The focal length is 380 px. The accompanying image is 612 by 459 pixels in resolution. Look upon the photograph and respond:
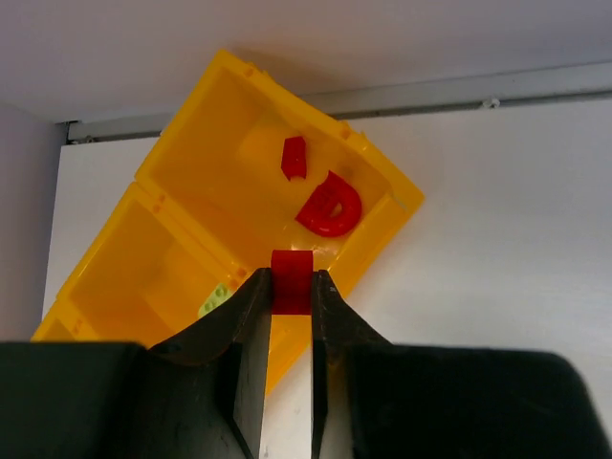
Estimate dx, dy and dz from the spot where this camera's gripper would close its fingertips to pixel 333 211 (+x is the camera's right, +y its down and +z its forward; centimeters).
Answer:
(3.1, -3.6, 15.5)

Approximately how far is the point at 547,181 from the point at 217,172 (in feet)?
0.869

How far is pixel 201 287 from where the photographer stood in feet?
1.131

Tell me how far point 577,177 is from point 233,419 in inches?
11.03

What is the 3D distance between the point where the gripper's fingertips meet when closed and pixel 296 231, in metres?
0.169

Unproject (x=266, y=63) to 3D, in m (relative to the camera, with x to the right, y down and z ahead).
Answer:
(-0.029, -0.138, 0.298)

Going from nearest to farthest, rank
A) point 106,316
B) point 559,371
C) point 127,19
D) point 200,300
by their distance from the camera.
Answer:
point 559,371
point 127,19
point 106,316
point 200,300

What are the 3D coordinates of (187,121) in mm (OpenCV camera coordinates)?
(-87, -86, 284)

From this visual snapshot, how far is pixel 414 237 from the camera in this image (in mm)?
286

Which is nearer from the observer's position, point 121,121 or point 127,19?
point 127,19

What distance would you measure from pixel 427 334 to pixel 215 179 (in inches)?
8.87

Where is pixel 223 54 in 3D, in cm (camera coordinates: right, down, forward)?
(-5.8, -13.2, 27.1)

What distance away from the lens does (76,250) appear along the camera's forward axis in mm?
416

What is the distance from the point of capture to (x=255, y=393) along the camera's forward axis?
10.3 centimetres

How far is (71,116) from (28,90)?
0.066m

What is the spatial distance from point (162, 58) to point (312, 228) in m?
0.182

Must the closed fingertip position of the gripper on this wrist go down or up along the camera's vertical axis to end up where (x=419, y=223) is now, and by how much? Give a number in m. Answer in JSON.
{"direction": "up", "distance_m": 0.026}

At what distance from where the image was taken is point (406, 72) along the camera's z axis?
11.67 inches

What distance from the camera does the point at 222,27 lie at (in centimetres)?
25.6

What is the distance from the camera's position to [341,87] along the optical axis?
1.077ft

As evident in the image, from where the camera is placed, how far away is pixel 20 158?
435 mm

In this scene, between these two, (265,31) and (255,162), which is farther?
(255,162)

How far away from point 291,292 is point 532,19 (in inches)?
9.01

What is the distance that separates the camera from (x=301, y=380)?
305 mm

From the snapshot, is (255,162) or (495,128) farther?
(255,162)

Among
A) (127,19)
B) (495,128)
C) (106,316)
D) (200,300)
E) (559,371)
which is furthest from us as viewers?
(200,300)

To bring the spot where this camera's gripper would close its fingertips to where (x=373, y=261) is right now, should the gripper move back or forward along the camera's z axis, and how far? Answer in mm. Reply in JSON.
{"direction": "forward", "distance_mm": 146}
